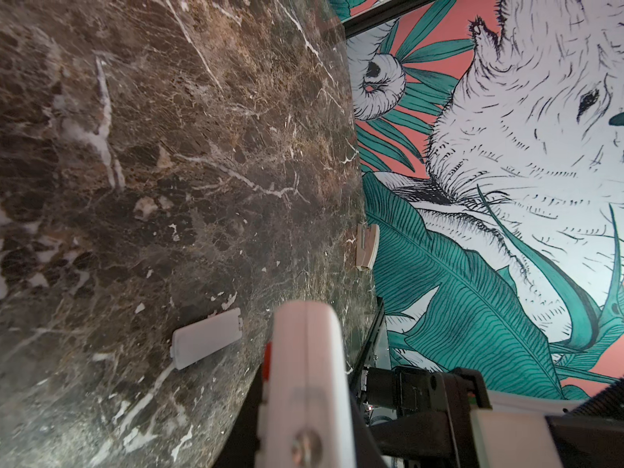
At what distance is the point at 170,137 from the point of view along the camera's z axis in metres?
0.184

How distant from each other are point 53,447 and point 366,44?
0.879 meters

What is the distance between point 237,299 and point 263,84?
0.229 meters

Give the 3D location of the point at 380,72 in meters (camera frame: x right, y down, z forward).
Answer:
(0.183, -0.414, 0.718)

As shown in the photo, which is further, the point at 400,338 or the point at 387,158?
the point at 400,338

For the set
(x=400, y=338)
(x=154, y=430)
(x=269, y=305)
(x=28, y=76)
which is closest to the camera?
(x=28, y=76)

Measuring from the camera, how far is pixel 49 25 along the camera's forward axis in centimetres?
12.3

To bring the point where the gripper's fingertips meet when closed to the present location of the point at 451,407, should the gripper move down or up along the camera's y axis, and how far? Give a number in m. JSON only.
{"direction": "down", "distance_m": 0.045}

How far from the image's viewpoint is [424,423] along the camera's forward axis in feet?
0.516

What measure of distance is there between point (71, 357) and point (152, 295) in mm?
47

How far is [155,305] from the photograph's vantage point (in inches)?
6.59

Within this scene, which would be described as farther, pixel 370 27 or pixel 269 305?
pixel 370 27

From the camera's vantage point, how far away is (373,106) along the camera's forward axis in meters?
0.739

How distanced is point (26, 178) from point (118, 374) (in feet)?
0.346

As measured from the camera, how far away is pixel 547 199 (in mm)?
628

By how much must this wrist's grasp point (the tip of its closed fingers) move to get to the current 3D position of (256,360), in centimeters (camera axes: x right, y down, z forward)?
(-4.9, 6.7, 16.2)

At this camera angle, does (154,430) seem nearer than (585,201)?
Yes

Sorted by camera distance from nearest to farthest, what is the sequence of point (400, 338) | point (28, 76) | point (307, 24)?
point (28, 76), point (307, 24), point (400, 338)

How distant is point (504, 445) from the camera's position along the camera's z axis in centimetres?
9.7

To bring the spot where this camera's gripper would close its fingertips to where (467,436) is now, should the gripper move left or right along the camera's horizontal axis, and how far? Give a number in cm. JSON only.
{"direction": "right", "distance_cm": 9.0}

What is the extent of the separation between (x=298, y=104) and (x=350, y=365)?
0.435 m

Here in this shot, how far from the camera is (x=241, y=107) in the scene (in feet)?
0.858

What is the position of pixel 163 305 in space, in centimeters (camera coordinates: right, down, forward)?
(-10.0, 4.5, 17.2)

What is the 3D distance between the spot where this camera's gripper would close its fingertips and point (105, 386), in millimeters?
118

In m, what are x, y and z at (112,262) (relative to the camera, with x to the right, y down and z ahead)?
(-0.115, 0.015, 0.145)

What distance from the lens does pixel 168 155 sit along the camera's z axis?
18.2cm

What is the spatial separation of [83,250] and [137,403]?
0.297ft
